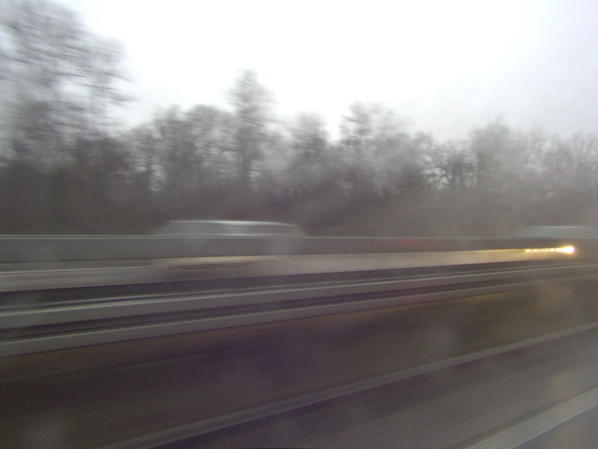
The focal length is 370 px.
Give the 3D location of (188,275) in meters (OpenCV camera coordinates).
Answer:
(-1.20, 0.53, 3.93)

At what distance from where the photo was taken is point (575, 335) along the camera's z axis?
213 inches

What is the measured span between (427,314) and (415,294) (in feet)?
4.16

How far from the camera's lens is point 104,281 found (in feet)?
11.6

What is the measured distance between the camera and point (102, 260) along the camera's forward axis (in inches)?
121

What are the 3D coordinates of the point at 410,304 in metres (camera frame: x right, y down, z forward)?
(1.61, 1.12, 5.43)

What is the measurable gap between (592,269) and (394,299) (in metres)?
5.98

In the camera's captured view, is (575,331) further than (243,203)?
No

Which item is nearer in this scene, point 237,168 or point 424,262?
point 424,262

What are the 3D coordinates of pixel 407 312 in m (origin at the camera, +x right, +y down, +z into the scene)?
(1.58, 1.23, 5.49)

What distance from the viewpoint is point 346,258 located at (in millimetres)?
4661

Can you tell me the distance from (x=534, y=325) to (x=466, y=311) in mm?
883

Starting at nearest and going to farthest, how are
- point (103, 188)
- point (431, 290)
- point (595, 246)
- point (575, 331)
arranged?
point (431, 290)
point (575, 331)
point (595, 246)
point (103, 188)

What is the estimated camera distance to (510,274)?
240 inches

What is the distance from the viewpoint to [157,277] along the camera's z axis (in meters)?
3.71

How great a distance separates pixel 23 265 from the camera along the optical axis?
2759mm

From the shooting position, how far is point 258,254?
3767 mm

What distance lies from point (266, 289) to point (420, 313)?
274 cm

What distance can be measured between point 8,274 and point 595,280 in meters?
11.5

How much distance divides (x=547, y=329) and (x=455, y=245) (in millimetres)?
1625

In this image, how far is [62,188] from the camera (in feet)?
103

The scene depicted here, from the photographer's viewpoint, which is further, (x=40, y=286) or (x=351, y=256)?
(x=351, y=256)

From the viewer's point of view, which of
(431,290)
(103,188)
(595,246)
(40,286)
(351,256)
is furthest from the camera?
(103,188)
